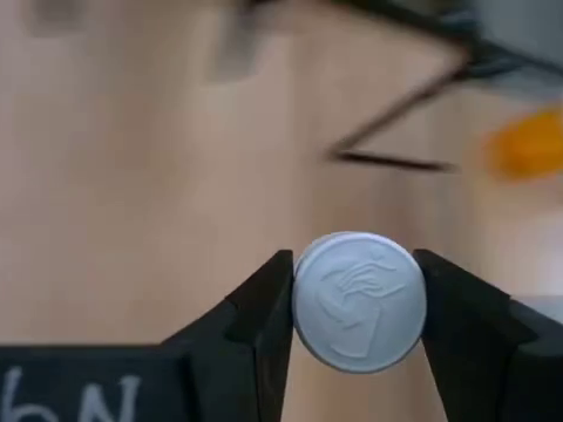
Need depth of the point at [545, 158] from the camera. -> Around 0.223 m.
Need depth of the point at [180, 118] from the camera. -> Around 0.307 m.
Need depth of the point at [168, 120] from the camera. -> Around 0.303 m.
